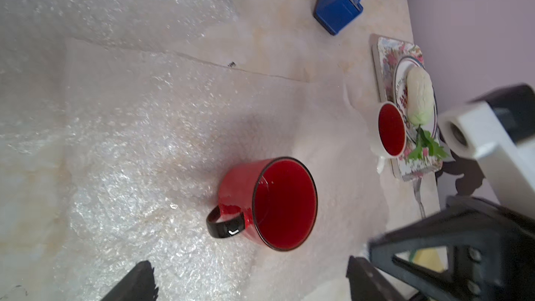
Query: sideways move needed to align with the white mug located at (391, 129)?
[1] left 24 centimetres [2] right 24 centimetres
Result: 2
Query: Tell me how much farther the gripper must advance to line up with the white mug located at (391, 129).
[1] 16 centimetres [2] 32 centimetres
Result: 2
